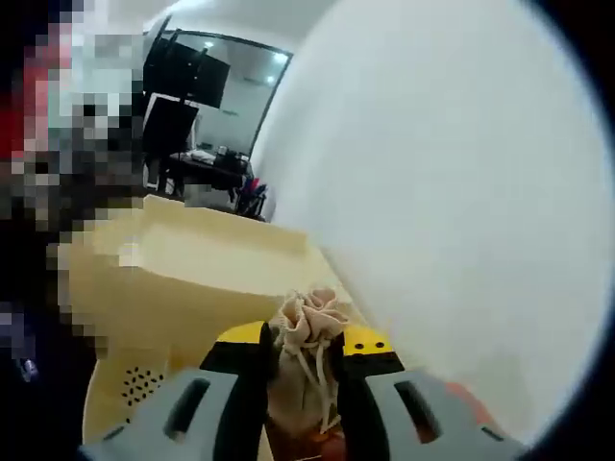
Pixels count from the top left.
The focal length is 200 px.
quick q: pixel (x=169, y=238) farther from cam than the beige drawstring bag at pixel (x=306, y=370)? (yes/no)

Yes

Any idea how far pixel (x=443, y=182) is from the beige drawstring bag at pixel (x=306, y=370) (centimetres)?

14.9 centimetres

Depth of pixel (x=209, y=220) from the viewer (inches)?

8.4 inches

